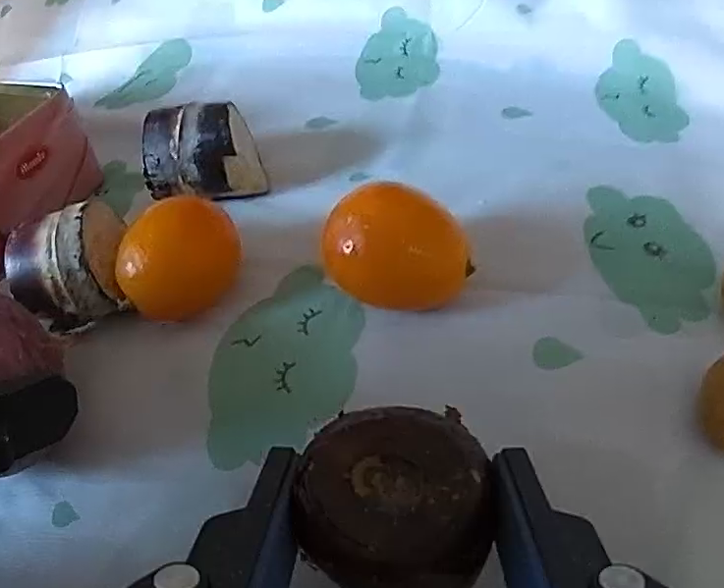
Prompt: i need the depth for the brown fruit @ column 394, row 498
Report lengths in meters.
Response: Somewhere near 0.103 meters.

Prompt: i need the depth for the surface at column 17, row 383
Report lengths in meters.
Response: Somewhere near 0.123 meters.

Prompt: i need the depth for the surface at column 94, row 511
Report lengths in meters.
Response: Somewhere near 0.139 meters.

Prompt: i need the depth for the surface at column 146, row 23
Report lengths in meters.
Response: Somewhere near 0.338 meters.

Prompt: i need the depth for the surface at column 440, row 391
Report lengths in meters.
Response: Somewhere near 0.155 meters.

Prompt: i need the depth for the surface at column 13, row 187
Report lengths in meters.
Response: Somewhere near 0.210 meters.

